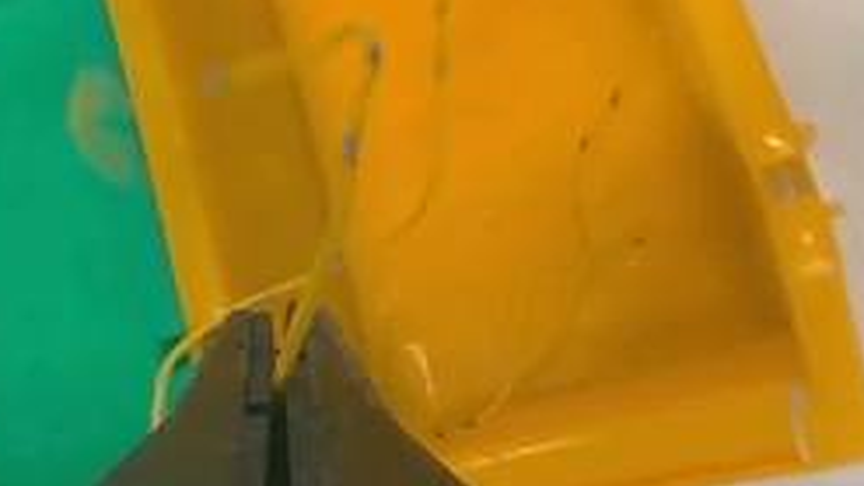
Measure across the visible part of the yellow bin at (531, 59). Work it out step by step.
True size: about 11.6 cm
Opposite edges: (153, 155), (740, 7)
Apparent size = sqrt((740 - 153)^2 + (155 - 7)^2) = 605 px
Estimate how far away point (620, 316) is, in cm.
31.5
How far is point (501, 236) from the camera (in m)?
0.325
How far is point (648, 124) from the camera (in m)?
0.314
